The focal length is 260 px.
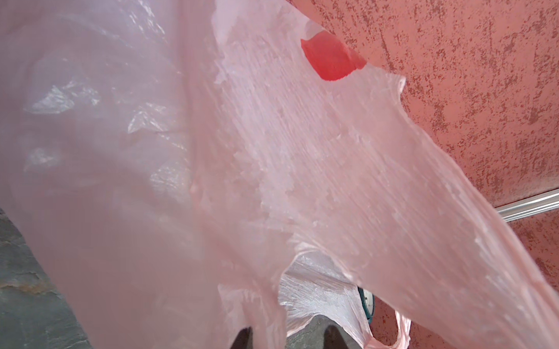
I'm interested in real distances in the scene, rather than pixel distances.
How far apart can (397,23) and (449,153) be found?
0.979ft

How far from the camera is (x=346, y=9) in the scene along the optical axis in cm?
32.1

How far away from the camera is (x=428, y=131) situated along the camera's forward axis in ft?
1.525

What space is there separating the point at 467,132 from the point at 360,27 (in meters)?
0.295

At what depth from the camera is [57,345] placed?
0.184 m

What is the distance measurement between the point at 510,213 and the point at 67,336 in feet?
3.065

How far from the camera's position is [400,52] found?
0.357m

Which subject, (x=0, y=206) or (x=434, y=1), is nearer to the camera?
(x=0, y=206)

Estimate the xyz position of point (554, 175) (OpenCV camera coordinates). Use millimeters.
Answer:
(652, 3, 593)

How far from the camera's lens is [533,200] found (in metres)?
0.661

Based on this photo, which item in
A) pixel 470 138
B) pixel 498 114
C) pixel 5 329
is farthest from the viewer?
pixel 470 138

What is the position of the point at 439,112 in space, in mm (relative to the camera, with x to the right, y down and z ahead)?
(268, -96, 434)

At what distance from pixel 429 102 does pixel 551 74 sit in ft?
0.566

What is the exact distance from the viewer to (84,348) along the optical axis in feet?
0.639

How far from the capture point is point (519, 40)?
0.346 meters

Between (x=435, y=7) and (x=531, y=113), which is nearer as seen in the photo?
(x=435, y=7)

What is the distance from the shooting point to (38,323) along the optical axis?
0.181 m

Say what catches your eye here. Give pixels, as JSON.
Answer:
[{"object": "bag", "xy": [161, 143]}]
